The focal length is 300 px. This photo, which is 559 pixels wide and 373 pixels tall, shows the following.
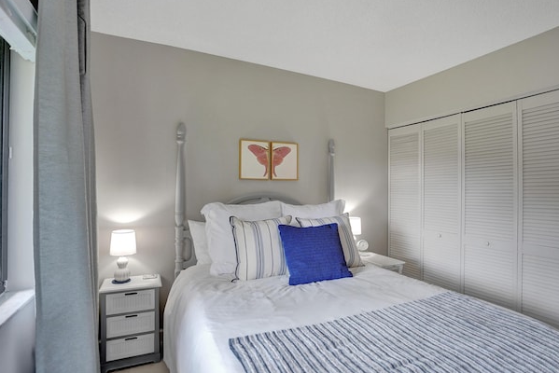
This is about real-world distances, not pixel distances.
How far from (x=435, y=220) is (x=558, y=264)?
1.05 metres

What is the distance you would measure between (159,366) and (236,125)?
2041 mm

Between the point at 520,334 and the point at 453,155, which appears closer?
the point at 520,334

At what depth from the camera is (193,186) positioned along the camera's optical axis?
267cm

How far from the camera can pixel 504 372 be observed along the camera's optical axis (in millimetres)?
1022

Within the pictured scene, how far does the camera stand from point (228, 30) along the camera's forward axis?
7.62 ft

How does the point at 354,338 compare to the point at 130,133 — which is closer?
the point at 354,338

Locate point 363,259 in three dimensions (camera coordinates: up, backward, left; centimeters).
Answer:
(-73, -298, -84)

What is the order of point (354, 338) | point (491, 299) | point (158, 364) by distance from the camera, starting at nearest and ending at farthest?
point (354, 338), point (158, 364), point (491, 299)

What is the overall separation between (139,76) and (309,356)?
2.44 meters

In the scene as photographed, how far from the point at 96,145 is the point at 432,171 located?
10.4 ft

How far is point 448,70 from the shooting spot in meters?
2.99

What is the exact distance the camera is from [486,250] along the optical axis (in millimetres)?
2722

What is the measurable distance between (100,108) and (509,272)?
3652 millimetres

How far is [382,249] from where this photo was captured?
11.9 feet

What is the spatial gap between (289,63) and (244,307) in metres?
2.26

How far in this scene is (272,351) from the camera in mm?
1151

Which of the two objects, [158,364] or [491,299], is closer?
[158,364]

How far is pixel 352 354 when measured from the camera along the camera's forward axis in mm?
1136

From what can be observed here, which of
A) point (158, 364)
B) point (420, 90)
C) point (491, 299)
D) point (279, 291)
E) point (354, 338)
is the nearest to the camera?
point (354, 338)

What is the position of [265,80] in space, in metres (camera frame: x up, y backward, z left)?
(1.05, -2.99, 0.14)

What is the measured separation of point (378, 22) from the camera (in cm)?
218

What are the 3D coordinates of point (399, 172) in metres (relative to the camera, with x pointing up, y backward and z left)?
(0.17, -3.58, -1.44)
